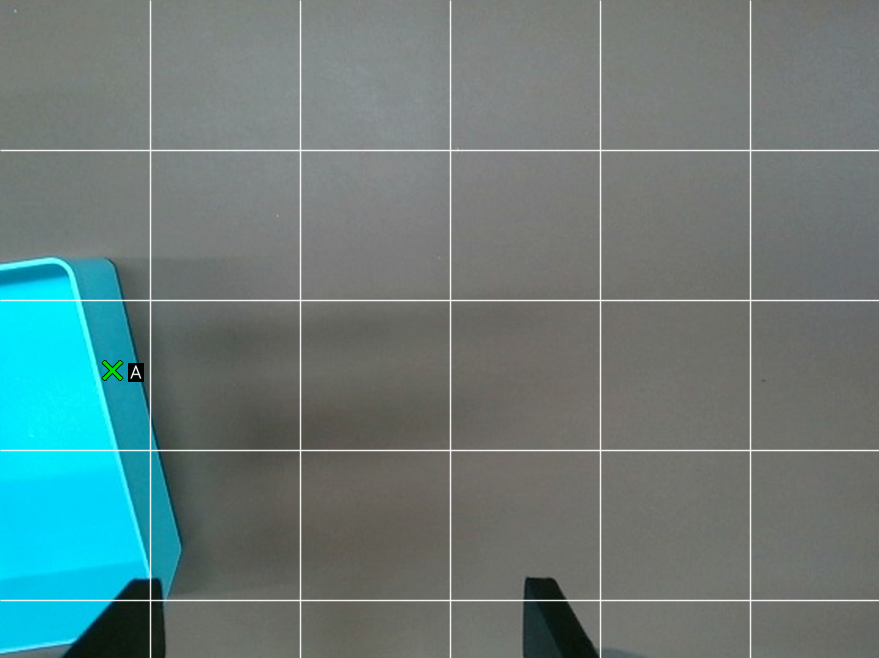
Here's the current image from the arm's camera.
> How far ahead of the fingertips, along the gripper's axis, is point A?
32.0 cm
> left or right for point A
left
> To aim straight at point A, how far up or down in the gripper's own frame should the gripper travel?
up: 2.5 cm
